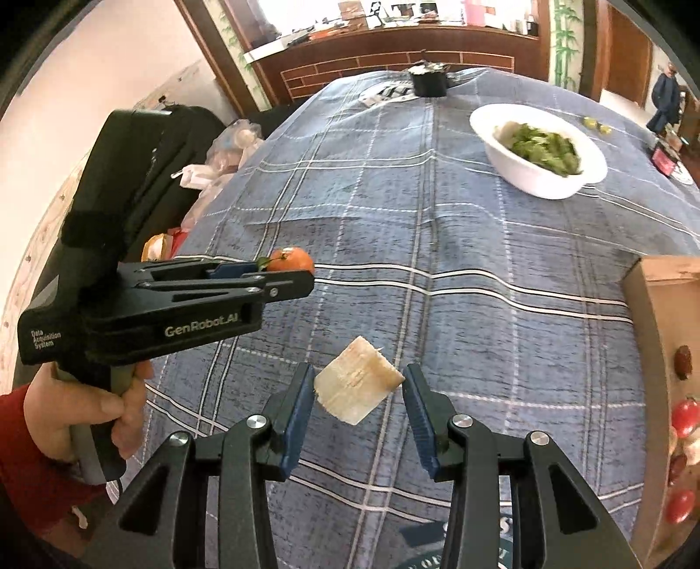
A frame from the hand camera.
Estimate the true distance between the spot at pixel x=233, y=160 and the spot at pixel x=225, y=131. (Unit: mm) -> Straight line: 181 mm.
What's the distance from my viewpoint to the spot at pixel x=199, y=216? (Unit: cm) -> The spot at pixel x=199, y=216 sits about 67.9 cm away.
